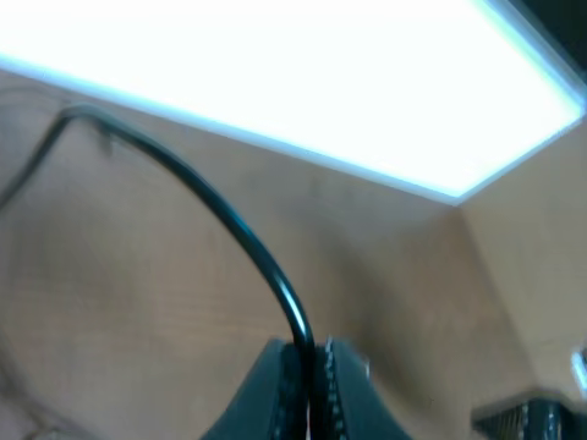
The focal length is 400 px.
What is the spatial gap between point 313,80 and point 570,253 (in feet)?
2.25

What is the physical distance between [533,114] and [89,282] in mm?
859

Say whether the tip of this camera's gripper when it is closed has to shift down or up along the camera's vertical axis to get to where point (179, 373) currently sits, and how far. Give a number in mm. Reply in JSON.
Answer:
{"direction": "down", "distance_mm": 124}

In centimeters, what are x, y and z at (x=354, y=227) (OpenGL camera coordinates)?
(11.1, -1.5, -72.5)

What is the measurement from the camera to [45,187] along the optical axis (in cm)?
42.7

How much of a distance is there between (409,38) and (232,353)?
19.52 inches

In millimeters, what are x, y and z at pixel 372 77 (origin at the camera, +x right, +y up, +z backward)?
(125, 226, -625)

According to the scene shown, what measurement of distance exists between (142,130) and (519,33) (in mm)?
590

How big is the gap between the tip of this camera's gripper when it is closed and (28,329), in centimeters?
35.5

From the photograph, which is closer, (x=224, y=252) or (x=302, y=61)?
(x=224, y=252)

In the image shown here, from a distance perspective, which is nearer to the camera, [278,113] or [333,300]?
[333,300]

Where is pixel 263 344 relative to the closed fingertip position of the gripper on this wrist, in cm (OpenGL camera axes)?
(-3.9, -11.9, -39.5)

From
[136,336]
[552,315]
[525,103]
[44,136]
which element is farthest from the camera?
[552,315]

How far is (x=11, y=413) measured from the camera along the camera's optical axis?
32.0 centimetres

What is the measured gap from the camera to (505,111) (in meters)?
0.78

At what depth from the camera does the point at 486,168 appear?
0.96 metres

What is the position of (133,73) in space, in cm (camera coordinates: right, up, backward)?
(-21.1, 19.3, -53.1)

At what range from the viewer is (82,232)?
0.43m

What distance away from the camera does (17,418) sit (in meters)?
0.32

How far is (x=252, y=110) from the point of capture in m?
0.63

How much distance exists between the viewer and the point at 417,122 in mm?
749

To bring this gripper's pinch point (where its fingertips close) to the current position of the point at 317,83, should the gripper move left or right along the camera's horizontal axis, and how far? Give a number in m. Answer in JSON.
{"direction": "right", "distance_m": 0.034}

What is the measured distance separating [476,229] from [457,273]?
20.2 cm

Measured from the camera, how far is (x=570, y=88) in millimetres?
761

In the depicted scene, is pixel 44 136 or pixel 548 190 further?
pixel 548 190

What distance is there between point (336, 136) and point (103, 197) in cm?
42.1

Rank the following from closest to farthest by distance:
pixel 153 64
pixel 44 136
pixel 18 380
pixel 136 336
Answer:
pixel 18 380
pixel 136 336
pixel 44 136
pixel 153 64
